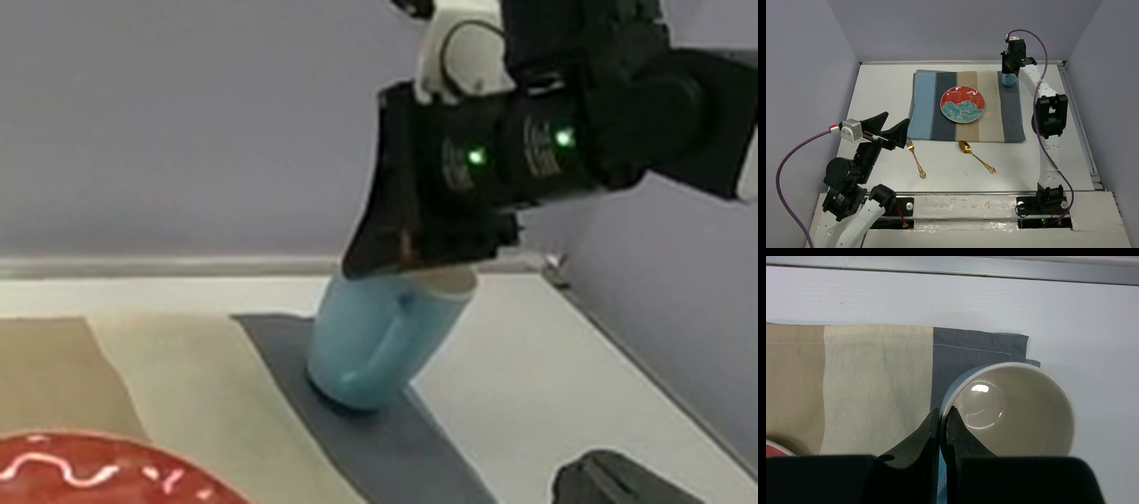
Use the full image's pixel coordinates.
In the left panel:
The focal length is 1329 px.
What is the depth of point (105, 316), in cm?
82.7
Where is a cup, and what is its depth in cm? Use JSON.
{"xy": [377, 346], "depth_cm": 78.6}
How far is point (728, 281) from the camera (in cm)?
102.8
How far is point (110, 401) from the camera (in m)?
0.762
